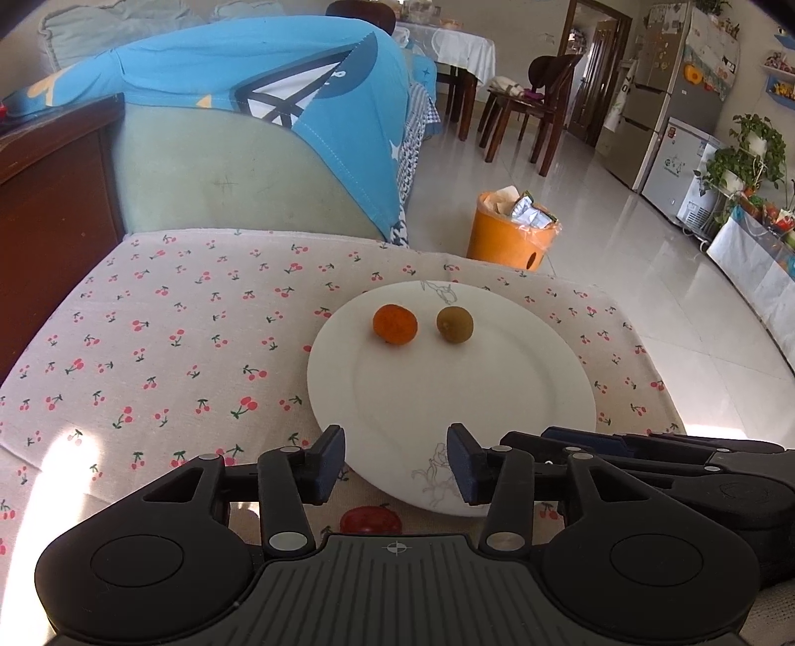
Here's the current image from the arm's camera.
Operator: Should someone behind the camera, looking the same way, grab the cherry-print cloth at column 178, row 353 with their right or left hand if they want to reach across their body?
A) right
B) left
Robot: A)
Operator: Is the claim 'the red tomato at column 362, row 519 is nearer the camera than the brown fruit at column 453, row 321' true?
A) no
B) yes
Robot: B)
